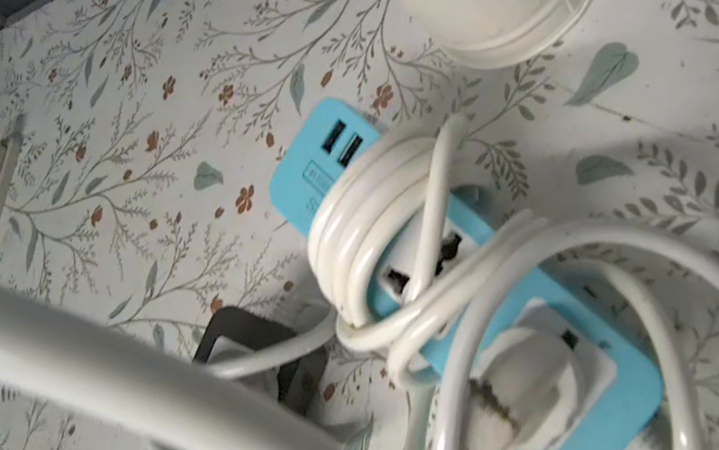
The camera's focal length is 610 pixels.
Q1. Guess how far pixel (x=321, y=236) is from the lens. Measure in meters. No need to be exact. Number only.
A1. 0.22

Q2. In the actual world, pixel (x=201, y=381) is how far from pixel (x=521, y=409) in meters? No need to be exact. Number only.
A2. 0.12

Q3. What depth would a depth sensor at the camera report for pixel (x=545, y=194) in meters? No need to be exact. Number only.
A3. 0.24

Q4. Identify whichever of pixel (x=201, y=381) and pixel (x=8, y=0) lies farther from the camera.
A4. pixel (x=8, y=0)

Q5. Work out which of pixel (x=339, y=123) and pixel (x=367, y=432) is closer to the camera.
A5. pixel (x=339, y=123)

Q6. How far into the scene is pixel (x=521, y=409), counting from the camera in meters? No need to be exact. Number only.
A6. 0.16

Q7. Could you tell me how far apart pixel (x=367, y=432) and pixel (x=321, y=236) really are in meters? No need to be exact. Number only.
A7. 0.10

